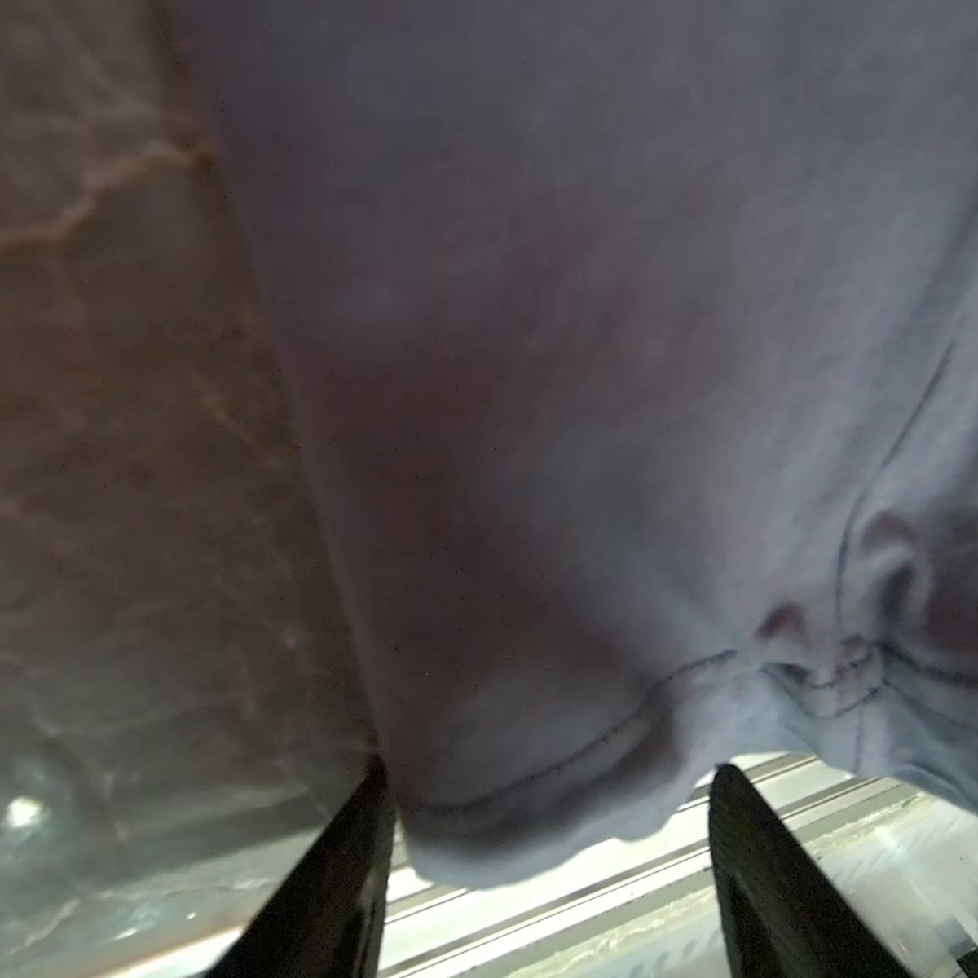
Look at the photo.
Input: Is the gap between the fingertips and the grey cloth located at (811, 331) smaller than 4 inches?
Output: Yes.
